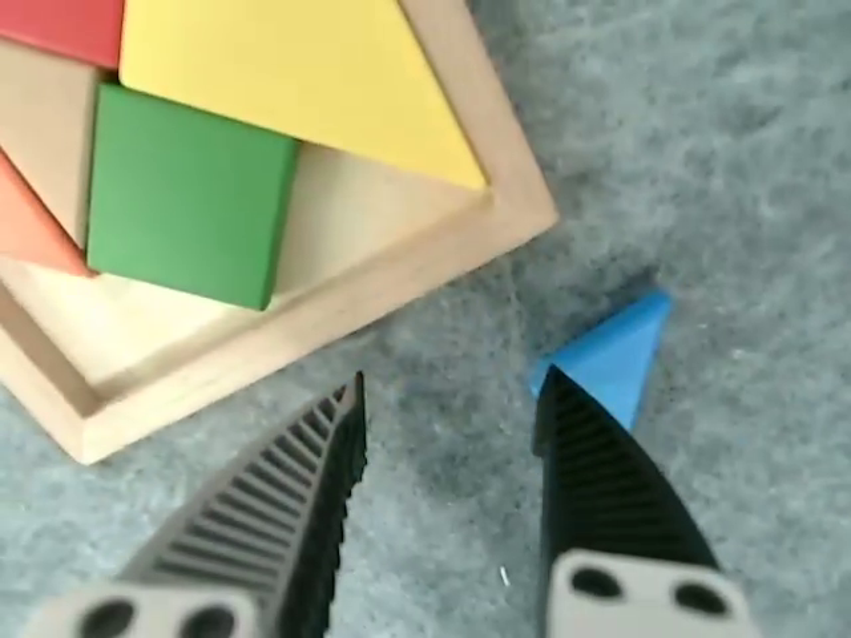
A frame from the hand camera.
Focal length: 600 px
Does a 60 millimeters opening suffice to grasp the green square across its width?
Yes.
the depth at the yellow triangle near (333,73) in millimeters?
109 millimeters.
How far does the red triangle near (33,238) lie from the point of view of this shot in millimeters?
122 millimeters.
Depth estimate for the blue triangle near (609,359), please. Report lengths in millimeters.
131 millimeters.
Compute the depth of the green square in camera coordinates. Report lengths in millimeters.
116 millimeters.
